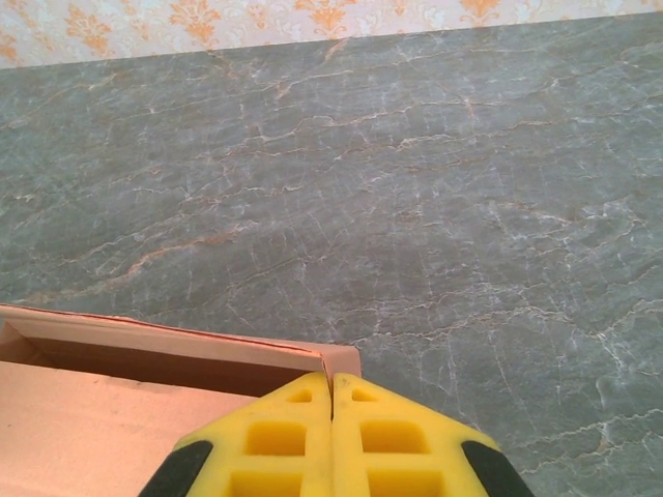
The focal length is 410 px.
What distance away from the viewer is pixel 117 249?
0.306 meters

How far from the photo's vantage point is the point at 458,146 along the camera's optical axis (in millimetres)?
295

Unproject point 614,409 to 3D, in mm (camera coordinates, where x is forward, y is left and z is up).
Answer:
(185, -129, -76)

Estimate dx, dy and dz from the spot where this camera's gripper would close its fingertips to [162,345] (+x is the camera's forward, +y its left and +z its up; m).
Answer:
(0.036, 0.056, 0.003)

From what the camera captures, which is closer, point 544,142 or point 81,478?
point 81,478

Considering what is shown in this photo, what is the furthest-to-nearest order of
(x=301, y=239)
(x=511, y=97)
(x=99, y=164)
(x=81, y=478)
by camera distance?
(x=99, y=164)
(x=511, y=97)
(x=301, y=239)
(x=81, y=478)

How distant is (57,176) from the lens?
37.5 cm

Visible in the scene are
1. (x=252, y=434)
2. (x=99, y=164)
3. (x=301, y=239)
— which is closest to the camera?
(x=252, y=434)

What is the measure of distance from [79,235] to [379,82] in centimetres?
28.3

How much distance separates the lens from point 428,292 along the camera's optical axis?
0.236 m

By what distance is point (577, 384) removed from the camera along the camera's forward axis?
0.636ft

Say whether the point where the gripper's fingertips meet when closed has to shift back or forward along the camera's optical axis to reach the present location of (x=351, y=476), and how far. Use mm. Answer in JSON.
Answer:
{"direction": "back", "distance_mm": 38}

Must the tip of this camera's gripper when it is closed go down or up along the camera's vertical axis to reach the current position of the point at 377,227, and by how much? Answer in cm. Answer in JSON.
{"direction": "up", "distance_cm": 4.7}

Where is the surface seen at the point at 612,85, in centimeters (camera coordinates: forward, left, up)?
(29.9, -20.6, 11.9)

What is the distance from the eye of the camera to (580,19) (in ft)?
1.148

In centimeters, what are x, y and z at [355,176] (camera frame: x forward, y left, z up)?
(29.9, -1.5, 5.1)

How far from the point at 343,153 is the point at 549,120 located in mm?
152

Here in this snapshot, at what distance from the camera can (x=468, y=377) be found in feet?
0.676

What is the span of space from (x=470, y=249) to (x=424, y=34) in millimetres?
246

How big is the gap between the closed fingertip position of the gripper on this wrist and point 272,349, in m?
0.028

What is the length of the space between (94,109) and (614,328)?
0.497 meters

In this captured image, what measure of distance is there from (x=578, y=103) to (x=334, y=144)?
18.4cm

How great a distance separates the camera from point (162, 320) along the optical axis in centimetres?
26.3

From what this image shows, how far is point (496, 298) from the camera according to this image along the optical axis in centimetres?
22.6

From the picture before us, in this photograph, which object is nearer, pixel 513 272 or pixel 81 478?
pixel 81 478
